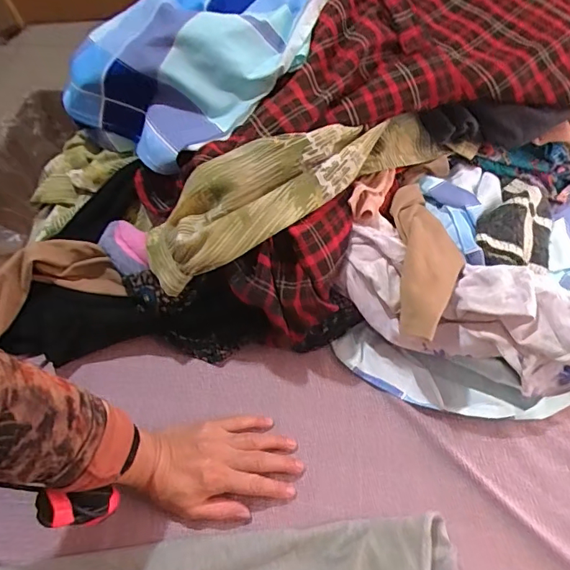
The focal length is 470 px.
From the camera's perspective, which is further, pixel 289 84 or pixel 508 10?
pixel 508 10

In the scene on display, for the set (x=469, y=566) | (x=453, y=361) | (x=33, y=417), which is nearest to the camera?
(x=33, y=417)

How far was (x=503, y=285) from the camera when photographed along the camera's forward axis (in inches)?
18.78

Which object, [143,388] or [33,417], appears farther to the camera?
[143,388]

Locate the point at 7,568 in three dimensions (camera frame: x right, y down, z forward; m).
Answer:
(-0.280, 0.286, 0.477)

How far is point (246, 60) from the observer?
57.1 centimetres

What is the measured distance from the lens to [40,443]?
36.5 cm

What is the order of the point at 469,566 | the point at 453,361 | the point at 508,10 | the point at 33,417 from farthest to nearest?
1. the point at 508,10
2. the point at 453,361
3. the point at 469,566
4. the point at 33,417

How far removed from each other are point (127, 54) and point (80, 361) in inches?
15.79

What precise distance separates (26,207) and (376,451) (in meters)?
1.300

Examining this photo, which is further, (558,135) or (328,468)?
(558,135)

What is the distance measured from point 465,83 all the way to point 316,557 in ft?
1.797

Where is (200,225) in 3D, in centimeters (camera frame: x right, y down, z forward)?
(-9.1, -6.4, 50.9)

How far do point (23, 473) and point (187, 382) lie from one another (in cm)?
21.7

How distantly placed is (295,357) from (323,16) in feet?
1.390

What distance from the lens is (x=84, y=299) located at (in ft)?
1.894

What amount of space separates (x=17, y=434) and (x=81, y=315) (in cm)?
24.3

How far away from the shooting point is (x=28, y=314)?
0.566 m

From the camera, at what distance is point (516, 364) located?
1.590 feet

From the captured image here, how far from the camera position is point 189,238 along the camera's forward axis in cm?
49.8

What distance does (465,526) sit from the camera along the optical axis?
0.475 meters

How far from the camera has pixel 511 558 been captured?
461 millimetres

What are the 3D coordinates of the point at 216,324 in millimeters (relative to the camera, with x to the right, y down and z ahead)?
(-82, 47, 567)
